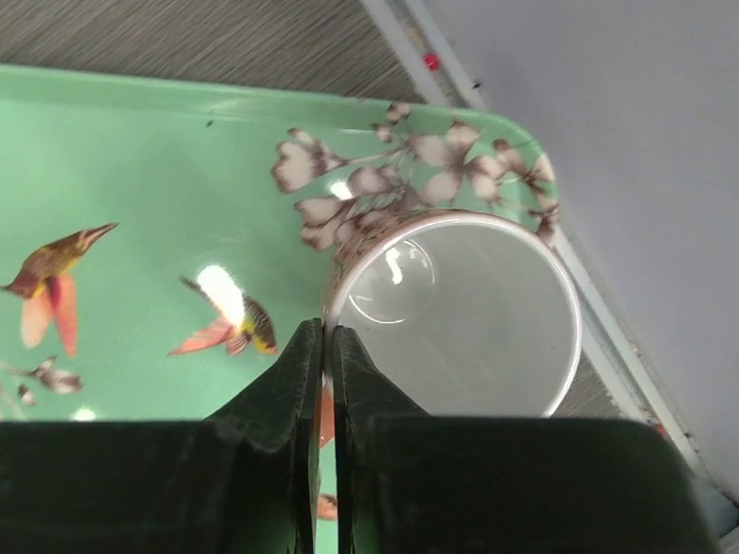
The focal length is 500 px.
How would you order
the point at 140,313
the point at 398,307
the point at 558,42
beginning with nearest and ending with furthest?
the point at 558,42, the point at 398,307, the point at 140,313

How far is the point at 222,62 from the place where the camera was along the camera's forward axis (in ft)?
0.733

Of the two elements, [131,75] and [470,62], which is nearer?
[131,75]

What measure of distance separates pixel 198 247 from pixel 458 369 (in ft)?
0.439

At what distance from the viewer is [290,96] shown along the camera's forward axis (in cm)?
22.2

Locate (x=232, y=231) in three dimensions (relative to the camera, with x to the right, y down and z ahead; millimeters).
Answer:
(-65, -22, 234)

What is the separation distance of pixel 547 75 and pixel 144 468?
0.204m

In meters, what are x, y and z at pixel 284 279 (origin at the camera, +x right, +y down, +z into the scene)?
(-0.042, 0.001, 0.243)

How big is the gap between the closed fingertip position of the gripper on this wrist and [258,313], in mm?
104

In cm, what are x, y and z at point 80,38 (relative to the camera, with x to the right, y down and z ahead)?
(-12.8, -10.6, 21.1)

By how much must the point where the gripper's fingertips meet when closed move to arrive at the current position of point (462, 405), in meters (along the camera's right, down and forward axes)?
(0.044, 0.026, 0.021)

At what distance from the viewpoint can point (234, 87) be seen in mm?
217

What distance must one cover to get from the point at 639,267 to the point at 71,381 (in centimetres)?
27.3

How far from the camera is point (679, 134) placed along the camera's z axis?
0.532 feet

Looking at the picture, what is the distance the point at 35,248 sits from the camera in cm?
22.0

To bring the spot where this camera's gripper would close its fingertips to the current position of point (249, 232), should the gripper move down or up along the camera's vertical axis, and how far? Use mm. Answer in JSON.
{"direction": "up", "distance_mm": 39}

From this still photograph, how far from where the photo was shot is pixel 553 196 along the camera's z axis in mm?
243

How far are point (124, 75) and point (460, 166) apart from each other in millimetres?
162

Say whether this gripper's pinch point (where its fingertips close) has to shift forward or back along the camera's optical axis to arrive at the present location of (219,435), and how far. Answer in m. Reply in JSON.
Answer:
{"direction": "back", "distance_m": 0.116}

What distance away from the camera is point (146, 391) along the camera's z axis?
241 millimetres

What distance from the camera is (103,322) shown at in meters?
0.231

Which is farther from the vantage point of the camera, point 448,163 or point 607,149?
point 448,163

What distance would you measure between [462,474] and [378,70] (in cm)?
23.2

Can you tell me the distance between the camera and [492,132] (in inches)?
9.39

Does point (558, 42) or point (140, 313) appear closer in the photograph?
point (558, 42)

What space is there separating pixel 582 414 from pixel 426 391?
0.519 ft

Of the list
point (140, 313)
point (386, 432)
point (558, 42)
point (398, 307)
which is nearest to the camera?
point (386, 432)
